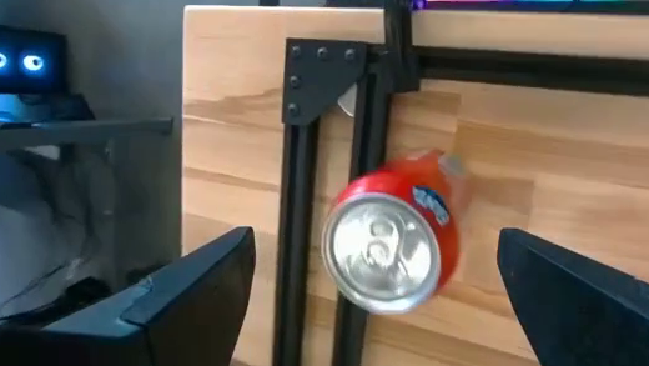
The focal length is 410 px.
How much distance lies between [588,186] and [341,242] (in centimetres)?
16.7

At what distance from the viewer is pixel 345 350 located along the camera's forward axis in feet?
1.040

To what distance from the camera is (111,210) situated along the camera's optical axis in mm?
1335

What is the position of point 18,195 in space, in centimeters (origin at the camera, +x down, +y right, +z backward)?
(4.5, -111.2, -150.3)

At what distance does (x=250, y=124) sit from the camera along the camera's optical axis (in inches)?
13.20

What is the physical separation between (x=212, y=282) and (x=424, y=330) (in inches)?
10.37

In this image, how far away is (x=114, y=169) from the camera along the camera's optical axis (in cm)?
132.9

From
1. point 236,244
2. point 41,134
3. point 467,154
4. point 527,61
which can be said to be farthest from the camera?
point 41,134

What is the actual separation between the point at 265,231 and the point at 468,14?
0.229m

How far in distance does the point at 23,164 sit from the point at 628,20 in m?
1.728

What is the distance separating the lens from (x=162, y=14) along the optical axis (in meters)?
1.392

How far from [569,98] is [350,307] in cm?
20.9

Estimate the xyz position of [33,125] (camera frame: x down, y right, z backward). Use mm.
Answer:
(-154, -778, -1099)

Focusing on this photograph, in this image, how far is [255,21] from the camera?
1.031 ft

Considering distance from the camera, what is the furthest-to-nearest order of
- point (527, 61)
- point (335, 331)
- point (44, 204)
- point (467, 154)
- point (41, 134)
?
point (44, 204) → point (41, 134) → point (335, 331) → point (467, 154) → point (527, 61)

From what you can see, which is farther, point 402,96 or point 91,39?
point 91,39

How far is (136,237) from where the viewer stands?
144.1cm

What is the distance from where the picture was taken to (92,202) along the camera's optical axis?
4.373ft

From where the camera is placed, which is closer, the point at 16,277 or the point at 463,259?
the point at 463,259

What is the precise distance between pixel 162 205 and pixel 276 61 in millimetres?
1228

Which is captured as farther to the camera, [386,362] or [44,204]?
[44,204]

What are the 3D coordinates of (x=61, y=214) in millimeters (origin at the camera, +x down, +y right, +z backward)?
(106, -892, -1403)

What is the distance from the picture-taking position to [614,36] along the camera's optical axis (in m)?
0.217
